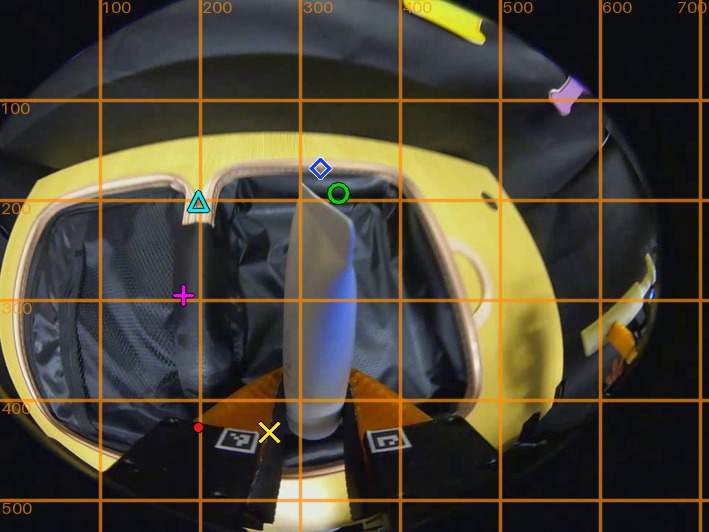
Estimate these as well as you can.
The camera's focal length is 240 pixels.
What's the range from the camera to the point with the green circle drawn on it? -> 25.4 centimetres
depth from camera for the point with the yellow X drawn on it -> 6.6 centimetres
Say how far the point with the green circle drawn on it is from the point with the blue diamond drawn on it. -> 4.1 centimetres
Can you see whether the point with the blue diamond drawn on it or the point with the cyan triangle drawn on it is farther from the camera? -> the point with the blue diamond drawn on it
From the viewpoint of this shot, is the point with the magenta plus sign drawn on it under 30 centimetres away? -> yes
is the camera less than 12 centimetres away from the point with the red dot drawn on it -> yes
